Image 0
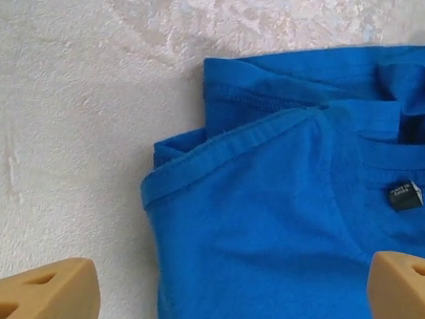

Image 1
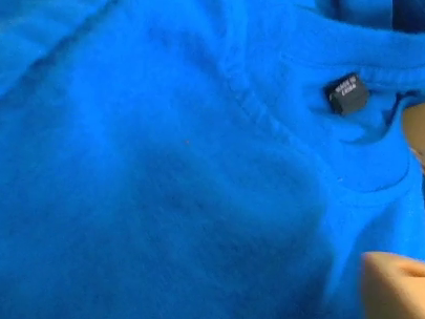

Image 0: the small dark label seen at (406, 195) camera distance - 9 inches
